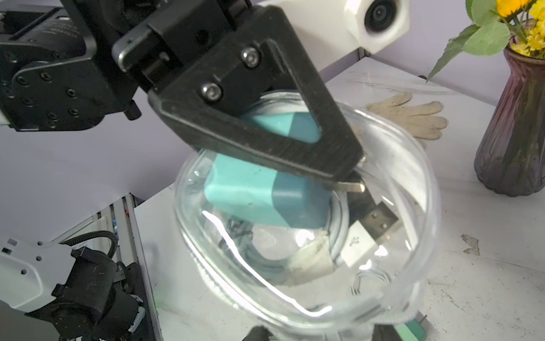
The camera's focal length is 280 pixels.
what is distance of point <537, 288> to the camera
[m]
0.299 m
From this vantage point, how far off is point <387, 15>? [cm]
15.3 cm
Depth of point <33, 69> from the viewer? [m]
0.190 m
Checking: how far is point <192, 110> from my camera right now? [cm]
11.5 cm
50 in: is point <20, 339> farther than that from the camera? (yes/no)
No
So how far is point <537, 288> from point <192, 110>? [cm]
43.3 cm
